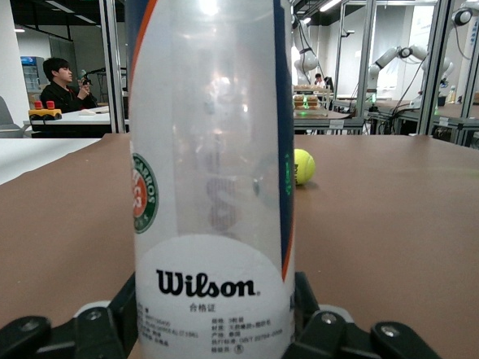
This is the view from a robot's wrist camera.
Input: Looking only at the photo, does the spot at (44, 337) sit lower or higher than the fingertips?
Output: Lower
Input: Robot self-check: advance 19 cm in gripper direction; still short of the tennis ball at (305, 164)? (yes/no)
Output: Yes
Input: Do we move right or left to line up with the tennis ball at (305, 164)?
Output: right
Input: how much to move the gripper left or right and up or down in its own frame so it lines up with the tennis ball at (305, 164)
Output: 13.0 cm right / 4.8 cm up
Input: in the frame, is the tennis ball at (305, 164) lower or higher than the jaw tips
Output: Higher
